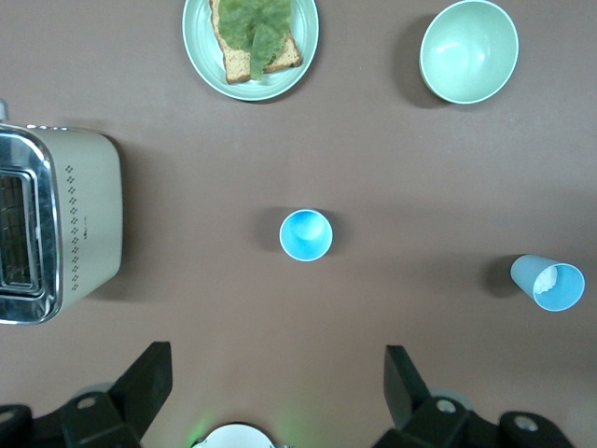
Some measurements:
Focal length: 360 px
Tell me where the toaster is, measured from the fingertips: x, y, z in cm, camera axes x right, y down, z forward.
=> (-28.4, -11.6, 27.4)
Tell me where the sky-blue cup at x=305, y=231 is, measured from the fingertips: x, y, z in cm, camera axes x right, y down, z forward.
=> (1.7, -5.7, 44.1)
